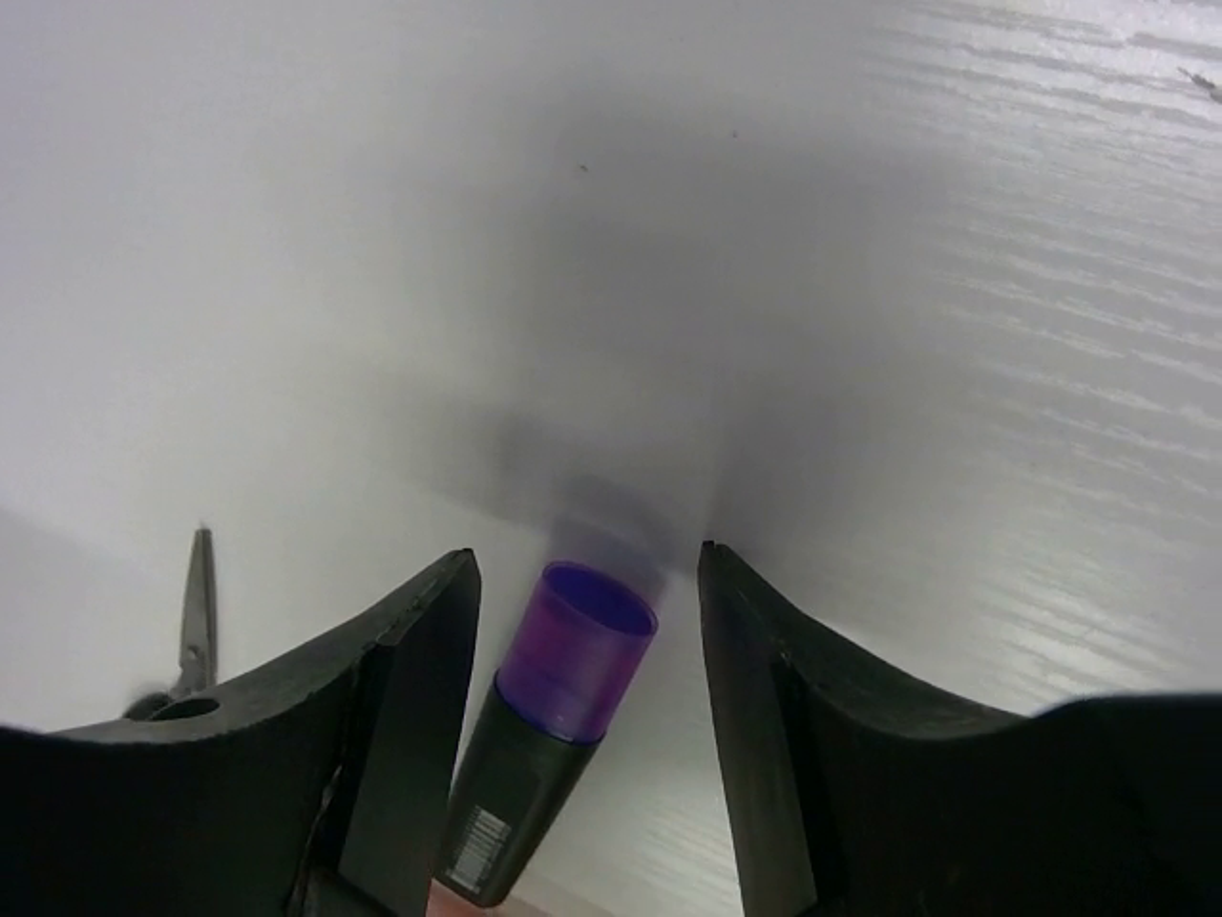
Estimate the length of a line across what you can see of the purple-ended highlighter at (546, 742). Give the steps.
Actual size ≈ 2.5 cm
Opposite edges: (482, 710), (586, 762)
Size in pixels = √((586 − 482)² + (762 − 710)²) = 116 px
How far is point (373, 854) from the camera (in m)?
0.08
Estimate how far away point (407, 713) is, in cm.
9.6
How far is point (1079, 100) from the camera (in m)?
0.11
